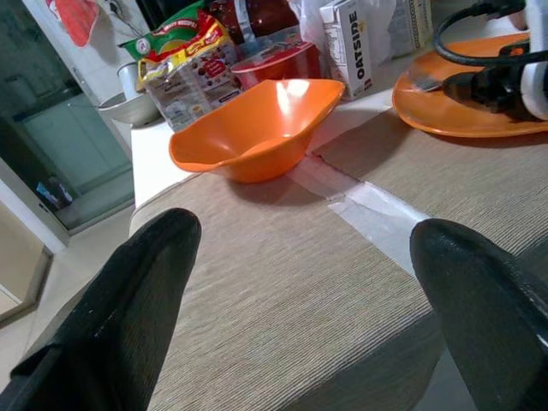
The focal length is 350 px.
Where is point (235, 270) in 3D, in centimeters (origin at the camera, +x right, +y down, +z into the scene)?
(-3.1, 5.2, 27.5)

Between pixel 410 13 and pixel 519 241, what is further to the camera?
pixel 410 13

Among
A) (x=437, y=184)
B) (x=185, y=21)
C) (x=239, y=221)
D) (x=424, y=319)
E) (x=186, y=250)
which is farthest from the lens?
(x=185, y=21)

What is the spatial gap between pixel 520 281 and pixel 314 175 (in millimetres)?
291

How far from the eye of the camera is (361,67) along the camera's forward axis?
46.0 centimetres

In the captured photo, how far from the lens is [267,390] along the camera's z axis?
0.619 feet

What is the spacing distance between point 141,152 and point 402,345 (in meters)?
0.537

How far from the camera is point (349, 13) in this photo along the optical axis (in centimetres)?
41.7

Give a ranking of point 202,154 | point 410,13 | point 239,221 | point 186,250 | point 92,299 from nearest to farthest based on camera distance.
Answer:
point 92,299, point 186,250, point 239,221, point 202,154, point 410,13

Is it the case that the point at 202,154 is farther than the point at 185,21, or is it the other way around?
the point at 185,21

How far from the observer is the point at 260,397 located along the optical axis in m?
0.187

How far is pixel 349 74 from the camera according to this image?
0.450 m

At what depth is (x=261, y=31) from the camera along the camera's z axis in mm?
543

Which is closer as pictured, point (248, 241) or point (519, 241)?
point (519, 241)

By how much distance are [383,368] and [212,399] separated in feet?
0.323

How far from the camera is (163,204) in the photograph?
41.5cm

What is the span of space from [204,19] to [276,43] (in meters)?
0.118

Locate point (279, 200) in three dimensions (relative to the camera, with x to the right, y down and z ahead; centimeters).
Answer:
(0.4, -0.4, 33.6)

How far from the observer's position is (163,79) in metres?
0.508

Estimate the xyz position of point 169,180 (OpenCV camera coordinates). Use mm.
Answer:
(-141, -33, 465)

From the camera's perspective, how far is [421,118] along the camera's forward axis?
0.347 metres

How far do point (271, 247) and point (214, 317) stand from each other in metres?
0.072

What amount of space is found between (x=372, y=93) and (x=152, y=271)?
1.493 feet
